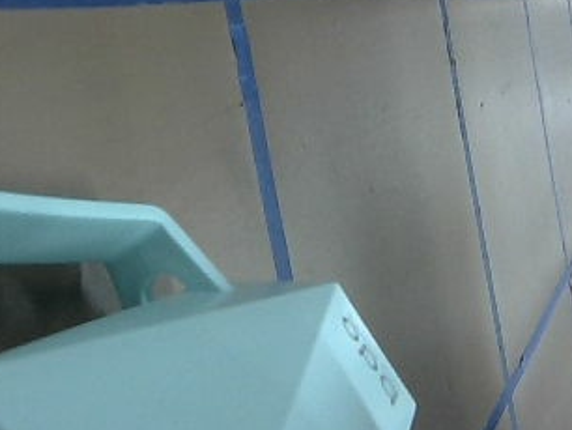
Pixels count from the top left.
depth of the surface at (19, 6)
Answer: Approx. 0.187 meters
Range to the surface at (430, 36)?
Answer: Approx. 0.458 meters
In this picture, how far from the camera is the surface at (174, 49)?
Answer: Approx. 0.239 meters
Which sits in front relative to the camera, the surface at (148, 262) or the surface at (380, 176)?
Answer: The surface at (148, 262)
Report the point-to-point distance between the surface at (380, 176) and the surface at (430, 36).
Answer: Approx. 0.122 meters
